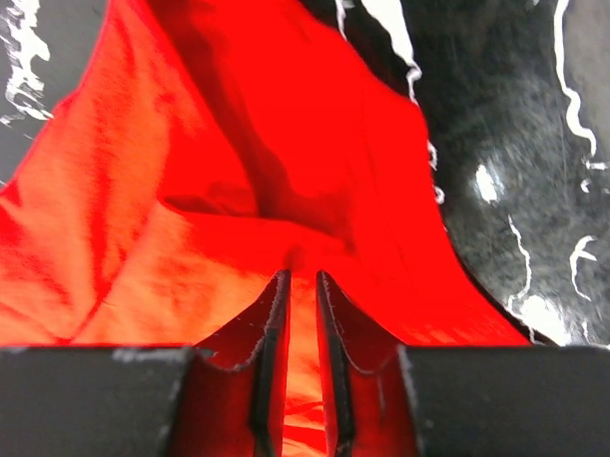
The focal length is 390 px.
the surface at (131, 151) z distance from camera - 5.9 in
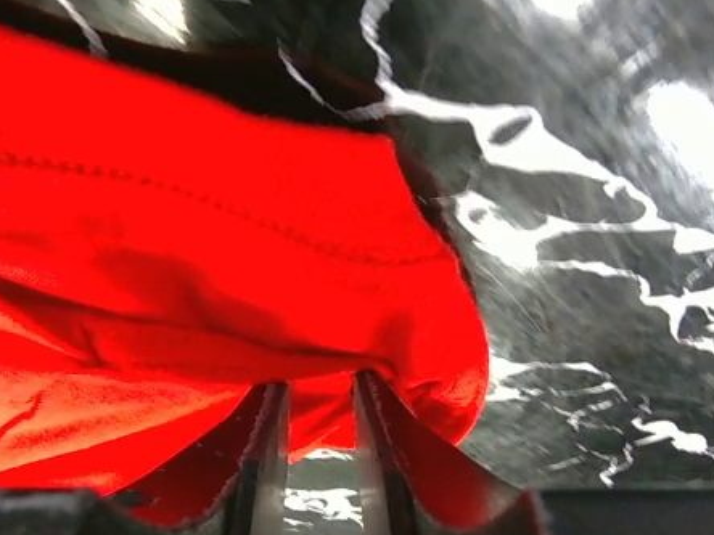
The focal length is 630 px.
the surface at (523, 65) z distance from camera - 3.7 in
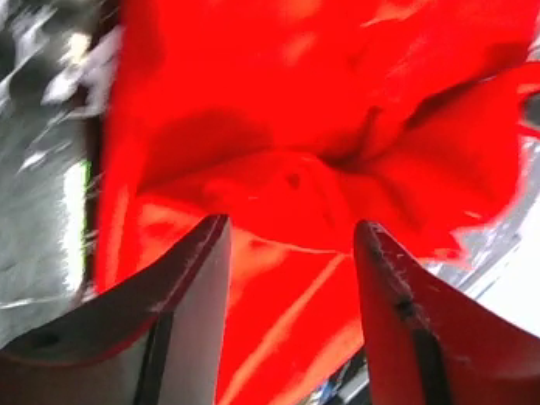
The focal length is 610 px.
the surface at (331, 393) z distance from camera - 20.7 in
